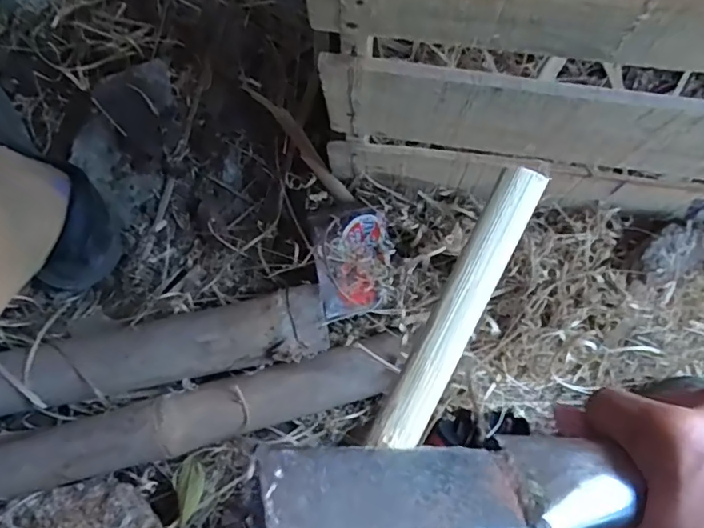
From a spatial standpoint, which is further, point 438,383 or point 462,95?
point 462,95

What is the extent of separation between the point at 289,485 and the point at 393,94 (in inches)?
8.69

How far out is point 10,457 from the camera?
1.424 ft

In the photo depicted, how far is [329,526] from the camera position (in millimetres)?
172

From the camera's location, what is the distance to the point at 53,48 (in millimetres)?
527

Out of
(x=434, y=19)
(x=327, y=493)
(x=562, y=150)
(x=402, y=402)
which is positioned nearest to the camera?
(x=327, y=493)

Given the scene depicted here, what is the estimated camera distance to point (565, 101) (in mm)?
291

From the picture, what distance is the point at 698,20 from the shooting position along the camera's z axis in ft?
0.705

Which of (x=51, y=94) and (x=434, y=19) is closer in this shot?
(x=434, y=19)

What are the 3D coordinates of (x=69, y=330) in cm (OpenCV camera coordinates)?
(-24.2, 5.7, 48.0)

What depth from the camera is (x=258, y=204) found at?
1.729 feet

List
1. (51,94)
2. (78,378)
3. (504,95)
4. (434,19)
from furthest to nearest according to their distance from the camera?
(51,94) → (78,378) → (504,95) → (434,19)

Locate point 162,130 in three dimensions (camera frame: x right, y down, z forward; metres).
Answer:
(-0.176, -0.124, 0.517)

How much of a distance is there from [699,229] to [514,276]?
0.497 ft

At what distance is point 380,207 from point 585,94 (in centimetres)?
20.9

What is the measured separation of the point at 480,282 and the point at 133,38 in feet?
1.536

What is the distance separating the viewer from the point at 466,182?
0.469 m

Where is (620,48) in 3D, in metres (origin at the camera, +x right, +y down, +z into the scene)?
(0.114, -0.092, 0.238)

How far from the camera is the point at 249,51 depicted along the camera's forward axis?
1.730ft

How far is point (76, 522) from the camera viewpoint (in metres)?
0.421

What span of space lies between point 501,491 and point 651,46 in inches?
7.52

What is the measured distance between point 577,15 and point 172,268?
401 mm

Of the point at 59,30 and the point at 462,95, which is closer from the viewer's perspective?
the point at 462,95
